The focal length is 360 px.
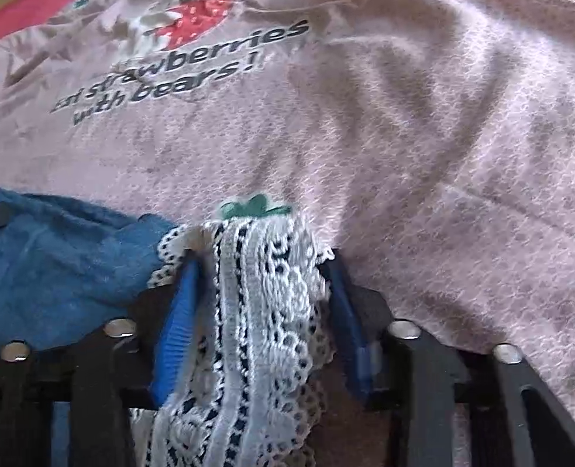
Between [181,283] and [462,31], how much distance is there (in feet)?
0.515

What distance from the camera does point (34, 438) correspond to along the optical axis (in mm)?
49

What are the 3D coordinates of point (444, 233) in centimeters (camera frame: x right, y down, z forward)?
(4.9, 0.1, 10.5)

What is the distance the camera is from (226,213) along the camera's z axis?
15.0 cm

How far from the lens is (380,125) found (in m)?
0.137

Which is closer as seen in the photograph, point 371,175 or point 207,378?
point 207,378

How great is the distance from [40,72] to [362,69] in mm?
468

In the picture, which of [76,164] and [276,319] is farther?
[76,164]

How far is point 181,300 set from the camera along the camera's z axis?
0.093 meters

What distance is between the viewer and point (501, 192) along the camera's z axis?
0.101 metres

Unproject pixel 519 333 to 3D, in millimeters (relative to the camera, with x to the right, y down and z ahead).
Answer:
(65, 30, 84)

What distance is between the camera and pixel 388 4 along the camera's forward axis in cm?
16.8

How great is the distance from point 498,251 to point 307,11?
20.3 centimetres

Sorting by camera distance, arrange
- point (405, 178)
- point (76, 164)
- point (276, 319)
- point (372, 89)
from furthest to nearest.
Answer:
point (76, 164), point (372, 89), point (405, 178), point (276, 319)

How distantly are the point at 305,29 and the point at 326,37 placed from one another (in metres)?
0.026

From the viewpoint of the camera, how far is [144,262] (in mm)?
137

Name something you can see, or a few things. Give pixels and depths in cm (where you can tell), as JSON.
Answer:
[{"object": "blue pants", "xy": [42, 264], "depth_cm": 16.6}, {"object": "white lace hem", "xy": [258, 364]}, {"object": "pink bedspread", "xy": [463, 106], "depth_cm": 12.0}]

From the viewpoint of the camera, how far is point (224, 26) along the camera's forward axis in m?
0.250
